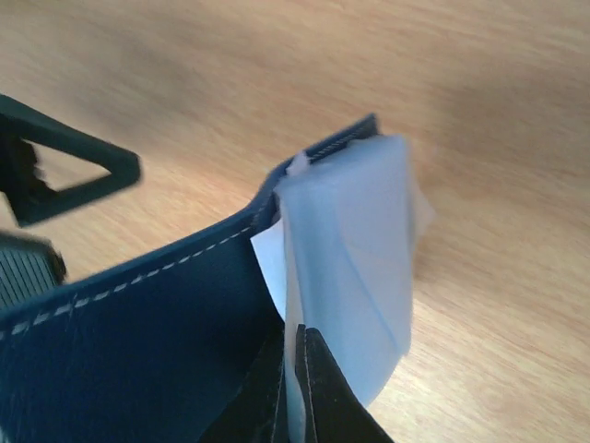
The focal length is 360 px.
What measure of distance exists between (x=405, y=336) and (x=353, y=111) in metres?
0.131

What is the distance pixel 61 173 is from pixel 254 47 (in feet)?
0.649

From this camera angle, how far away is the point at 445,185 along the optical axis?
19.6 centimetres

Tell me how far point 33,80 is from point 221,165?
20.5cm

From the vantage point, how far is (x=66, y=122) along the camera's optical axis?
0.298 metres

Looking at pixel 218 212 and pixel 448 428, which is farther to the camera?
pixel 218 212

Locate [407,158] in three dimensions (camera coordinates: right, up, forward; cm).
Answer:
(6.4, 3.3, 19.9)

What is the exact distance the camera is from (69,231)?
0.302 m

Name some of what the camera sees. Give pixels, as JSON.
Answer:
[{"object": "card holder", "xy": [138, 351]}]

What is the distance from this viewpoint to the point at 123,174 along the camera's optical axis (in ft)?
0.589

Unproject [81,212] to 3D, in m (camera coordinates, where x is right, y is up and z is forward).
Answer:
(-0.173, 0.005, 0.296)

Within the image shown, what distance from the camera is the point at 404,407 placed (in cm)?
20.8

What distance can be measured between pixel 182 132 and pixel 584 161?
23.6 cm

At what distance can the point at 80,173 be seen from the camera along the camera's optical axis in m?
0.294

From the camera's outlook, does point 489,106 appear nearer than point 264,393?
No

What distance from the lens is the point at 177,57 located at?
0.255m

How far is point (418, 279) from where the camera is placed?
0.203m

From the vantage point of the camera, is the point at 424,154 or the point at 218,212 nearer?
the point at 424,154
